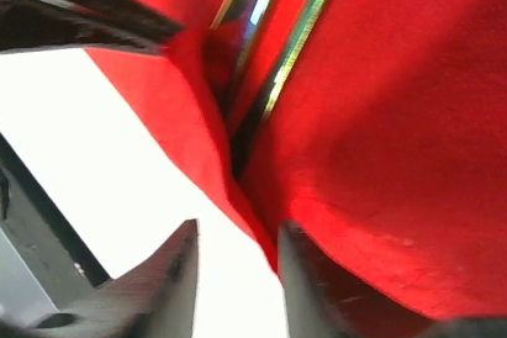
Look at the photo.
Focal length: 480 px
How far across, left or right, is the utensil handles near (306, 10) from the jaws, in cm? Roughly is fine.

Best guess: 2 cm to the right.

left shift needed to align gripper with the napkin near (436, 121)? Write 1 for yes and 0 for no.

0

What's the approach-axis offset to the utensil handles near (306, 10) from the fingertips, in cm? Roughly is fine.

About 4 cm, forward only.

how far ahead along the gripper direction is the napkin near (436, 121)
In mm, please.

About 8 mm, forward only.

